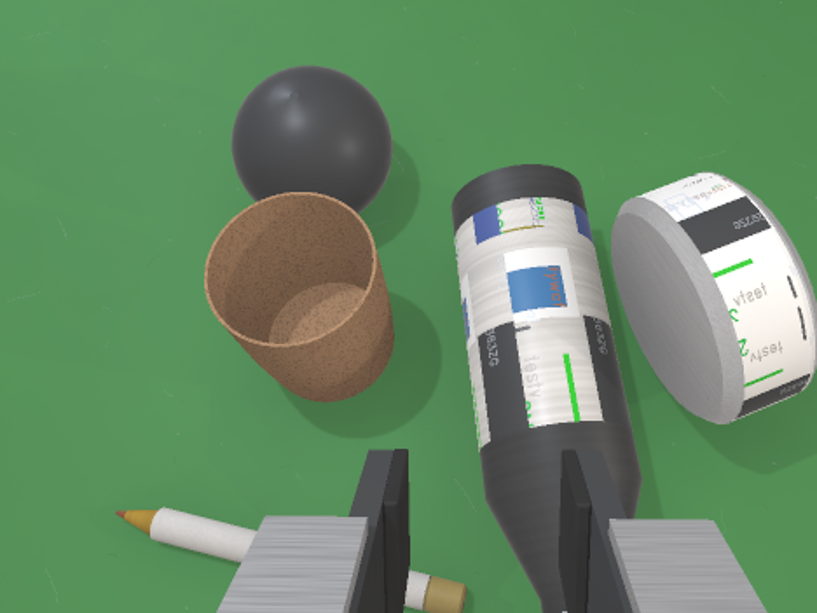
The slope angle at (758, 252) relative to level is 7°.
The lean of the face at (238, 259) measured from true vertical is 1°.
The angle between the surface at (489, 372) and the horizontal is 50°.
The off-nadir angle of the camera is 25°.
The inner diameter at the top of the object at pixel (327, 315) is 2 inches.
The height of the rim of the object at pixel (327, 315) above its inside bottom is 3 inches.
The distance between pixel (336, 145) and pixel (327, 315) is 3 inches.
